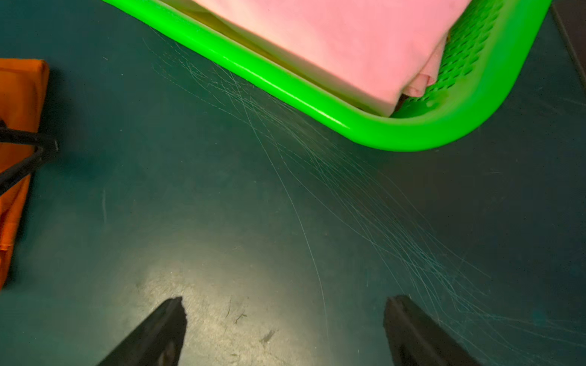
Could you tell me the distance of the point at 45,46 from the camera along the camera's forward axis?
26.0cm

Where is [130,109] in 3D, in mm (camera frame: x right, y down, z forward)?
(-167, -70, 248)

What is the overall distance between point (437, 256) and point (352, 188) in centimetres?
8.8

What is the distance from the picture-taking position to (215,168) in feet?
0.781

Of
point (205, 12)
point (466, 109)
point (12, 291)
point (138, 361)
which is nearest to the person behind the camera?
point (138, 361)

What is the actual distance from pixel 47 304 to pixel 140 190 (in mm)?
127

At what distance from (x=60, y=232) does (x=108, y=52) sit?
0.588ft

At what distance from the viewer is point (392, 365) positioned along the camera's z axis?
212mm

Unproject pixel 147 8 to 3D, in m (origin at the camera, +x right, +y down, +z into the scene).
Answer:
(-0.091, -0.101, 0.150)

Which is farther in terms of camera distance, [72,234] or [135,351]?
[72,234]

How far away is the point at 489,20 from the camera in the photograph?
0.170 m

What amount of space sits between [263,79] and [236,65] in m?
0.018

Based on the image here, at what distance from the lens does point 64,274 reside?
225 mm

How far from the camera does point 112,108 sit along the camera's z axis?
24.8 cm

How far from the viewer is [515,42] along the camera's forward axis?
0.149m

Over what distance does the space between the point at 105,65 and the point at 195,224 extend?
0.190 m

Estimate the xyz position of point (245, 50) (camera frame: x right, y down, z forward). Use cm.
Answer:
(-2.9, -7.3, 14.7)

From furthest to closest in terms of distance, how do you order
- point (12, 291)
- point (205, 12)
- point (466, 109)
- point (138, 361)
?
point (12, 291) → point (205, 12) → point (466, 109) → point (138, 361)

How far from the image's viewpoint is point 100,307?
220mm

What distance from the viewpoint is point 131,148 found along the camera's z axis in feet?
0.792

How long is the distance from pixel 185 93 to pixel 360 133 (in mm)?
191

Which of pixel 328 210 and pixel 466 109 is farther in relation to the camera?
pixel 328 210

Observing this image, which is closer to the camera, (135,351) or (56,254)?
(135,351)
